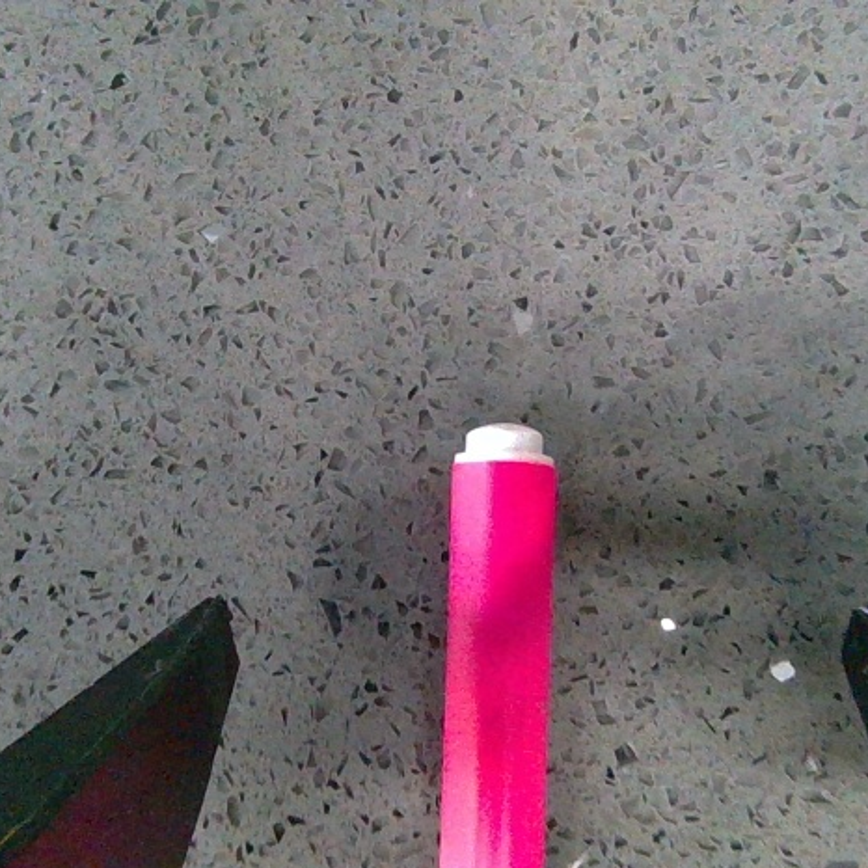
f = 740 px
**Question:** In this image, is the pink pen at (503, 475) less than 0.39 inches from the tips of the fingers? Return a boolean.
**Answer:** False

